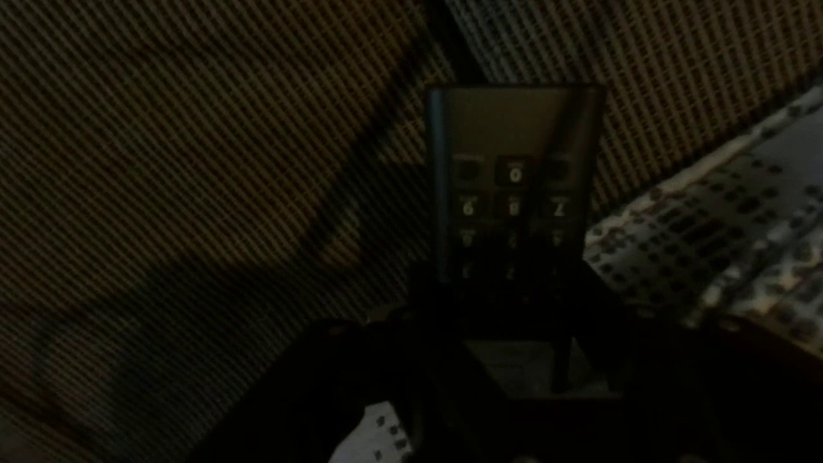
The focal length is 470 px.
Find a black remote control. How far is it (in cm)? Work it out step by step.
Position in the image: (512, 136)
Opposite edges: (515, 86), (518, 279)
Apparent span = √((518 - 515)² + (279 - 86)²) = 193 px
Real span ≈ 5.6 cm
Distance from the camera = focal length × real span / apparent span = 470 × 5.6 / 193 = 13.6 cm
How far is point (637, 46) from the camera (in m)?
0.195
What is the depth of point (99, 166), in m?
0.226
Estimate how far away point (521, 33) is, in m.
0.197
